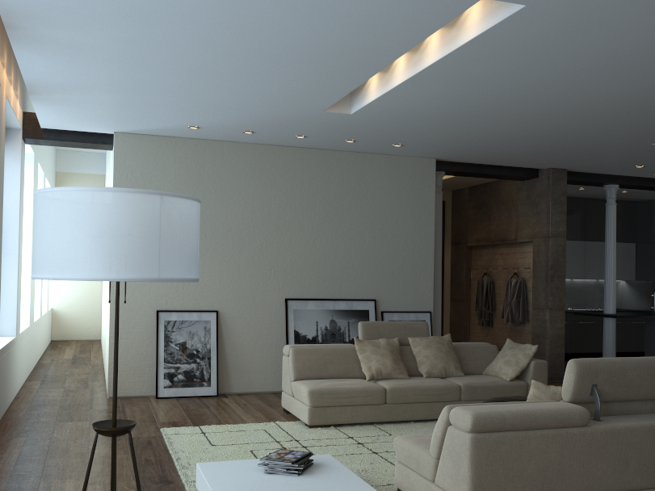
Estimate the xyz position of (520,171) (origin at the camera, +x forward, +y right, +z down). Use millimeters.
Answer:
(10139, 2742, -1048)

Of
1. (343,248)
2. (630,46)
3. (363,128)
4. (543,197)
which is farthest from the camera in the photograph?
(543,197)

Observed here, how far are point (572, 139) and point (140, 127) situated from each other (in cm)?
479

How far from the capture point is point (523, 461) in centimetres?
376

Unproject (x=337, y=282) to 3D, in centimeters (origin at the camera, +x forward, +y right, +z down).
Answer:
(893, 12, 46)

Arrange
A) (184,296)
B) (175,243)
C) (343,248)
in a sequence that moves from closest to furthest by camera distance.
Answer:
1. (175,243)
2. (184,296)
3. (343,248)

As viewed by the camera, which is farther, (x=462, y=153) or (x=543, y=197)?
(x=543, y=197)

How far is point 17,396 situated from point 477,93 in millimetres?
5925

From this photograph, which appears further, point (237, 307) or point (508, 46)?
point (237, 307)

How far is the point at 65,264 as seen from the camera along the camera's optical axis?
284 centimetres

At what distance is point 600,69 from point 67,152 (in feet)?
40.2

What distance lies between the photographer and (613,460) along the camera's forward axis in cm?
394

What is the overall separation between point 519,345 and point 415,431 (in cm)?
178

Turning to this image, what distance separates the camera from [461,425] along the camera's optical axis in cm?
378

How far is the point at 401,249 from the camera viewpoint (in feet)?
30.2

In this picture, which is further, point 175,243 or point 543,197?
point 543,197

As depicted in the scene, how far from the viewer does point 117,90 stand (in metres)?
6.37

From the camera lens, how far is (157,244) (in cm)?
291

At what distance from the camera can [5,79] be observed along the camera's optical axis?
656 cm

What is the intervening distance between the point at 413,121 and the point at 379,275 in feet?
8.07

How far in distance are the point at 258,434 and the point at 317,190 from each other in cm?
361

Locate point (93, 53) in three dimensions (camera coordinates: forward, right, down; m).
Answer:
(5.33, -1.71, -1.40)

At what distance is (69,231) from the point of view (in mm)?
2842
